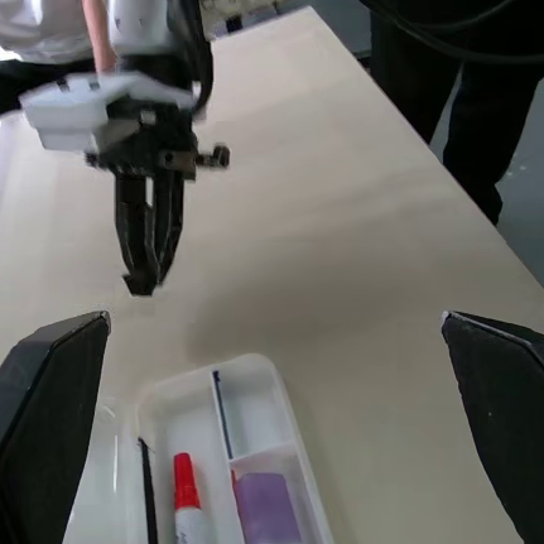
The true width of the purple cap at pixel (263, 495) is 1 inch.
